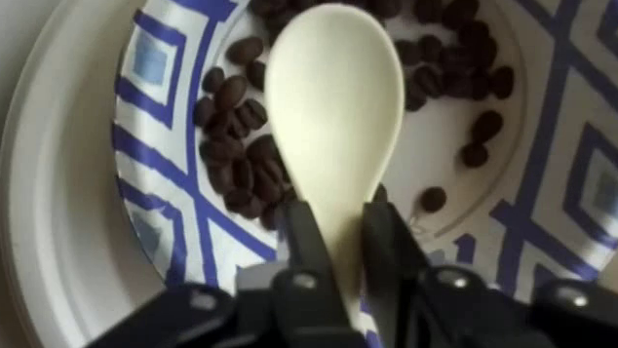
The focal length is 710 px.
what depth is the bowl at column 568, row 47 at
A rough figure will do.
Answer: around 22 centimeters
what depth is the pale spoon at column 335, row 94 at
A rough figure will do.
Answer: around 18 centimeters
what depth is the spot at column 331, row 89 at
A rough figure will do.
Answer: around 18 centimeters
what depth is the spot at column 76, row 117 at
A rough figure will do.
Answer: around 21 centimeters
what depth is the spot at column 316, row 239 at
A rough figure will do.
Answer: around 15 centimeters
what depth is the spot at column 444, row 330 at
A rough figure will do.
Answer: around 12 centimeters
